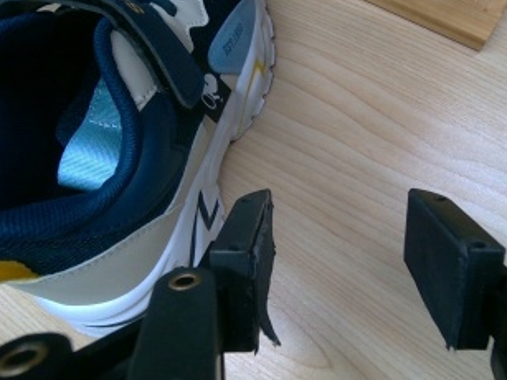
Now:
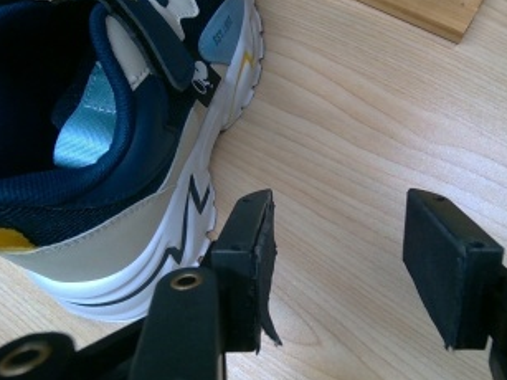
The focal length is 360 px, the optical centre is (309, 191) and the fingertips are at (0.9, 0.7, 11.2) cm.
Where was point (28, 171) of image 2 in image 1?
[30, 200]
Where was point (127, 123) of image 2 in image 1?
[134, 145]
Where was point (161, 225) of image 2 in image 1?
[168, 246]
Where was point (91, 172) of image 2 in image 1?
[96, 199]
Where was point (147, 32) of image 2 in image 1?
[154, 47]
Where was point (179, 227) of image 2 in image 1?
[187, 246]
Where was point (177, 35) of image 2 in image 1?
[186, 47]
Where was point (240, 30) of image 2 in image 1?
[251, 37]
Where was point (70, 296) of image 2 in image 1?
[78, 319]
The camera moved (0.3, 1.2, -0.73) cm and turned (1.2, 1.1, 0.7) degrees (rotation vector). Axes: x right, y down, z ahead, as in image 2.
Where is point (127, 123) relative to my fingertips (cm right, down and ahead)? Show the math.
Match in image 1: (134, 145)
Lens distortion: small
With the camera's turn undone = (134, 145) rotated by (-1.2, -1.1, -0.7) degrees = (125, 154)
Parallax in y = 154 − 123 = 31 px
Pixels from centre = 154 − 191 = -37 px
Depth = (focal length × move down − pixels from centre × move ahead) ÷ parallax = (360 × 1.2 − (-37) × (-0.73)) ÷ 31 = (432 − 27.01) ÷ 31 = 404.99 ÷ 31 = 13.1 cm
Right of the camera = (x − centre x) × depth ÷ focal length = (127 − 309) × 13.1 ÷ 360 = -6.6 cm
Down from the camera = (y − centre y) × depth ÷ focal length = (123 − 191) × 13.1 ÷ 360 = -2.5 cm
From the fingertips = (right, down, depth) − fingertips = (-6.6, -2.5, 13.1) − (0.9, 0.7, 11.2) = (-7.5, -3.2, 1.9) cm
Would the fingertips close on that exact spot? no
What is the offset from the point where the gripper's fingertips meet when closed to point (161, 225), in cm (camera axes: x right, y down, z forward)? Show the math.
Match in image 1: (168, 246)
Lens distortion: small
With the camera's turn undone = (168, 246) rotated by (-1.2, -1.1, -0.7) degrees = (160, 256)
Parallax in y = 256 − 225 = 31 px
Pixels from centre = 256 − 191 = 65 px
Depth = (focal length × move down − pixels from centre × move ahead) ÷ parallax = (360 × 1.2 − 65 × (-0.73)) ÷ 31 = (432 − (-47.45)) ÷ 31 = 479.45 ÷ 31 = 15.5 cm
Right of the camera = (x − centre x) × depth ÷ focal length = (161 − 309) × 15.5 ÷ 360 = -6.4 cm
Down from the camera = (y − centre y) × depth ÷ focal length = (225 − 191) × 15.5 ÷ 360 = 1.5 cm
From the fingertips = (right, down, depth) − fingertips = (-6.4, 1.5, 15.5) − (0.9, 0.7, 11.2) = (-7.3, 0.8, 4.3) cm
Would the fingertips close on that exact spot? no
